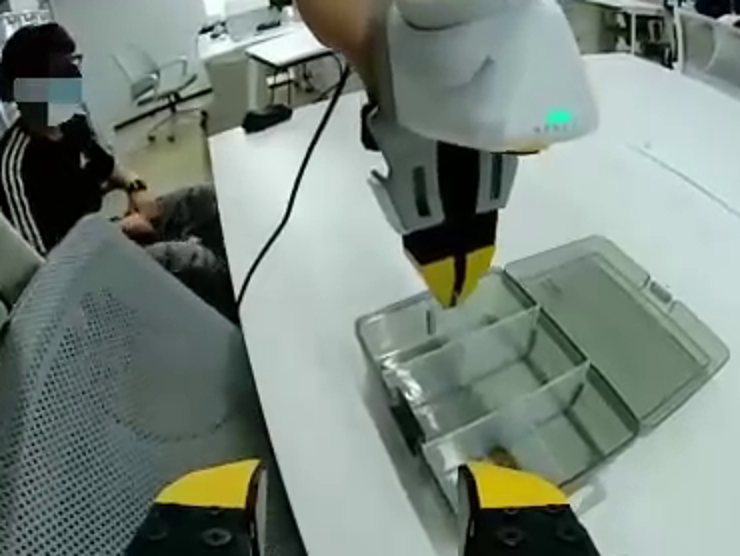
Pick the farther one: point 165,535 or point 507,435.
point 507,435

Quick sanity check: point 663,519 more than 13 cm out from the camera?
yep

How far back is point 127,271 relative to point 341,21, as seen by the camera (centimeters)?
10.9

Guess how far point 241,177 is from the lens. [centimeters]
59.2

